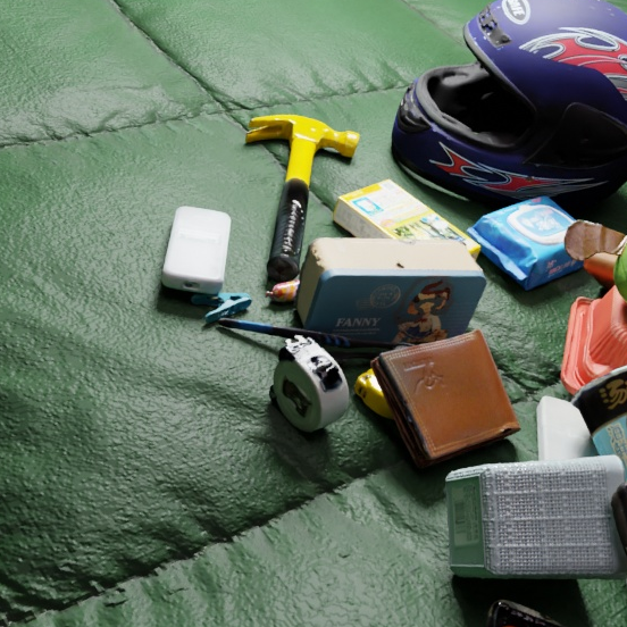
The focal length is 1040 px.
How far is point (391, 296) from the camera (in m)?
0.94
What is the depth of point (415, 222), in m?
1.09
